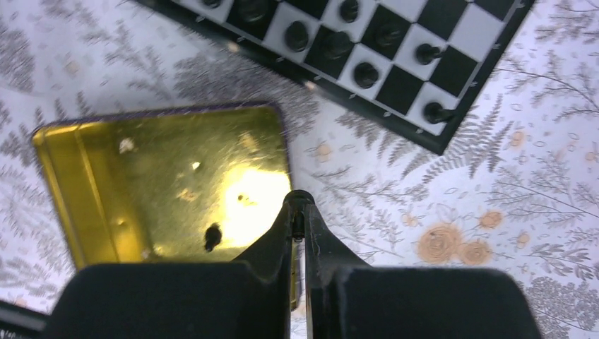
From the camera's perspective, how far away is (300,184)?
10.96 inches

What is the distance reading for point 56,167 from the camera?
0.219 metres

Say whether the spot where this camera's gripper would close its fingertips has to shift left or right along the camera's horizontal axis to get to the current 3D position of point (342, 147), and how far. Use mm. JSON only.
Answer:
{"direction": "right", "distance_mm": 37}

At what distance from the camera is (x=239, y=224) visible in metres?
0.282

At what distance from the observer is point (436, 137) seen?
256mm

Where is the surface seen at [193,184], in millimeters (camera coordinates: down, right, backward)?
(10, -95, -268)

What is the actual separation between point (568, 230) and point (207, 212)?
0.361 meters

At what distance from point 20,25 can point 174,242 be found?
0.679 feet

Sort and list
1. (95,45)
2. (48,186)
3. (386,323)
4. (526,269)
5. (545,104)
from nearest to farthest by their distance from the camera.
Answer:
1. (386,323)
2. (48,186)
3. (95,45)
4. (545,104)
5. (526,269)

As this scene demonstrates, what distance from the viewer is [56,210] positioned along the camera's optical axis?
8.62 inches

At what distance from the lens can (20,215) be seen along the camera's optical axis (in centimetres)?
27.1

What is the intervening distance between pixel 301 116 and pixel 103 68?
16.3cm

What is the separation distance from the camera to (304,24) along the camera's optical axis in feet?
0.734

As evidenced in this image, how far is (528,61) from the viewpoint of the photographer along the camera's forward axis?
25.8cm

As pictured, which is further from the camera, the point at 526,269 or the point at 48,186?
the point at 526,269

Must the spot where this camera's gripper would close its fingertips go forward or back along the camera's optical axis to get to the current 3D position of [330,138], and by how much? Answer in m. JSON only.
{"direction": "forward", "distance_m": 0.118}

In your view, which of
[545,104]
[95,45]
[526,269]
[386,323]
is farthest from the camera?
[526,269]

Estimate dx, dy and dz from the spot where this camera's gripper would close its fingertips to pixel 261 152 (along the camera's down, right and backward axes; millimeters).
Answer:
(-36, -35, -114)

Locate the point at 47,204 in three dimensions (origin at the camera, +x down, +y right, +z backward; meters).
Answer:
(0.028, -0.228, -0.270)

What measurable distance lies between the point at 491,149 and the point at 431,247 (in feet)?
0.358

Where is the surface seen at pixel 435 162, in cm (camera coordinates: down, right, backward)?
(-1.0, 12.2, -27.9)

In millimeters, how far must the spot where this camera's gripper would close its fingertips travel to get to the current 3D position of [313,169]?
128

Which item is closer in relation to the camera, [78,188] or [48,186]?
[48,186]

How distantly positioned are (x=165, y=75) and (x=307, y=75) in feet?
0.376

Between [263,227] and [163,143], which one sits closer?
[163,143]

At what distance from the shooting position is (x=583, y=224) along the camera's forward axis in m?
0.308

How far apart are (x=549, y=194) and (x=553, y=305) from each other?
0.451 ft
